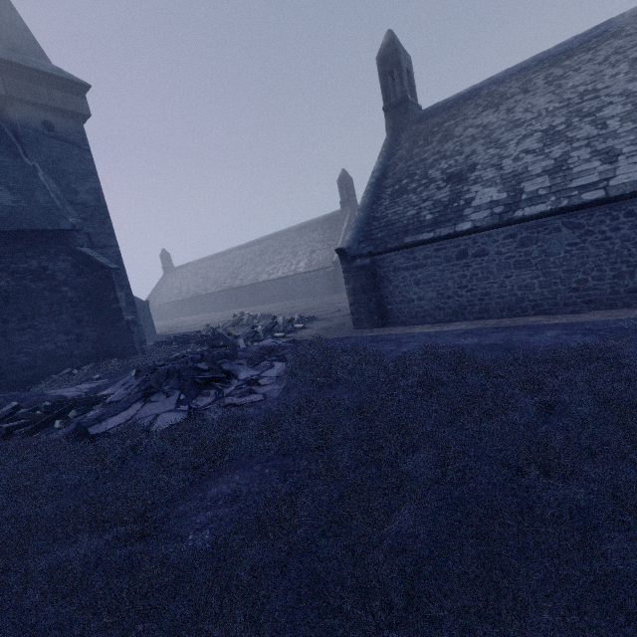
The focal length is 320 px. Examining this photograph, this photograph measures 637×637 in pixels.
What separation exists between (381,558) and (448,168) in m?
12.8

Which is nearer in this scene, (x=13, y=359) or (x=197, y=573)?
(x=197, y=573)

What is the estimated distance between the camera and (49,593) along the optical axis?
2.89 metres

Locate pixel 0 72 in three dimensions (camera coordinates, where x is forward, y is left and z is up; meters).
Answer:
(15.05, 15.02, 11.64)

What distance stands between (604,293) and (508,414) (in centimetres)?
703

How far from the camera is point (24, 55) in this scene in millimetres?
16422

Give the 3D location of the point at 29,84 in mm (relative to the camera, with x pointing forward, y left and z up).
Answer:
(15875, 14412, 11683)

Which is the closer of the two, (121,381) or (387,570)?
(387,570)

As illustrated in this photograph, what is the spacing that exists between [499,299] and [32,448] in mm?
12249

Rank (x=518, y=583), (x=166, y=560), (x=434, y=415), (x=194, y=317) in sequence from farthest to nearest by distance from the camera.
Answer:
1. (x=194, y=317)
2. (x=434, y=415)
3. (x=166, y=560)
4. (x=518, y=583)

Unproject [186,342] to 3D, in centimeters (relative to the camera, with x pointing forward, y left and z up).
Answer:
(1888, 782, -145)

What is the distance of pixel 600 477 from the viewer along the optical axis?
112 inches

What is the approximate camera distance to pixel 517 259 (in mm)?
9328

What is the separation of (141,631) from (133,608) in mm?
206

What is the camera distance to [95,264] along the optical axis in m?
15.1

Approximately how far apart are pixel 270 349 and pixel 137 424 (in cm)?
489

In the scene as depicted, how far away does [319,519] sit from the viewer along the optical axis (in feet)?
9.59

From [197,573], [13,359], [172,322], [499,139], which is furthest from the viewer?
[172,322]

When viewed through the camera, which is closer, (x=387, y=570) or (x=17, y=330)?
(x=387, y=570)

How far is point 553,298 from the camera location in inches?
356

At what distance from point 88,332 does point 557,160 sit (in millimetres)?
19801

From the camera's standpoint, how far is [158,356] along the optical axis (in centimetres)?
1515

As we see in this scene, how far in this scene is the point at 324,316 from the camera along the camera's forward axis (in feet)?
60.7
